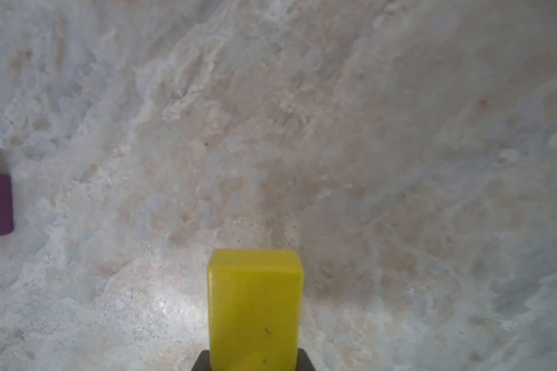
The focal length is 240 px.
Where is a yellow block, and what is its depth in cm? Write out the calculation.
Position in the image: (255, 279)
Opposite edges: (210, 337), (297, 337)
Size in pixels = 297 - 210 = 87 px
Real size ≈ 2.8 cm
Depth = focal length * real size / size in pixels = 240 * 2.8 / 87 = 7.7 cm
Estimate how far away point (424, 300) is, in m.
0.114
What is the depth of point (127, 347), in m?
0.137
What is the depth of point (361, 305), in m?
0.117
